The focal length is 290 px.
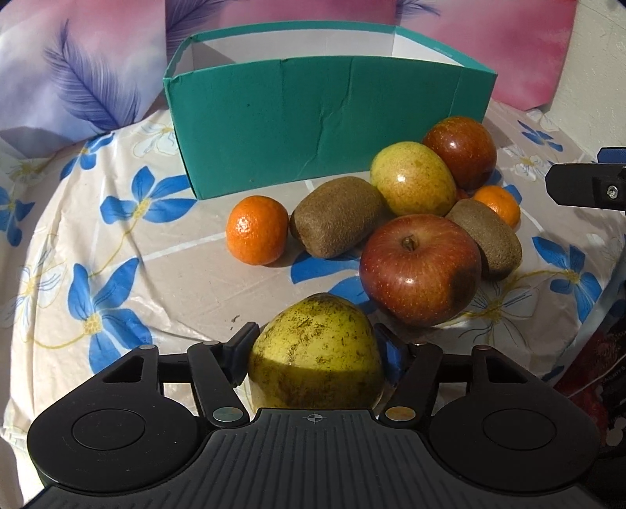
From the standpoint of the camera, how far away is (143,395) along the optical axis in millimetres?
60

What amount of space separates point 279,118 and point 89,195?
221 millimetres

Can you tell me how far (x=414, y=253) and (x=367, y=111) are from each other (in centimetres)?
12.8

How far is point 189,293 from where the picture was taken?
0.587 feet

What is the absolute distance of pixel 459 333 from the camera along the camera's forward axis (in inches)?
6.55

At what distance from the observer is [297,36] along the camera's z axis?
0.30 m

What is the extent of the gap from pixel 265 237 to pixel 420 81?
17.2 centimetres

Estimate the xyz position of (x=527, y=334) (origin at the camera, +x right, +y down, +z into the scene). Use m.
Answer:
(0.154, 0.055, 0.163)

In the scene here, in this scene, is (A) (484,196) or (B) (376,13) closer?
(A) (484,196)

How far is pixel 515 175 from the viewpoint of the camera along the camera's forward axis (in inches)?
10.85

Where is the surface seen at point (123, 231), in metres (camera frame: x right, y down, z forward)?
(-0.160, -0.022, 0.208)

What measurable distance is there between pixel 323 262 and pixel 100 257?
0.591 feet

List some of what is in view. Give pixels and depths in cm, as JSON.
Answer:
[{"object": "speckled yellow pear", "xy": [317, 352], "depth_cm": 9.9}]

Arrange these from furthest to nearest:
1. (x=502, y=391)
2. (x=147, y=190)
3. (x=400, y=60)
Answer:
(x=147, y=190) > (x=400, y=60) > (x=502, y=391)

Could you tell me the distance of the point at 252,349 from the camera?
4.45 inches

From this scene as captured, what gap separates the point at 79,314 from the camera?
0.533 ft

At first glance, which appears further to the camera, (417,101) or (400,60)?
(417,101)

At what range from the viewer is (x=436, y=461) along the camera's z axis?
43 mm
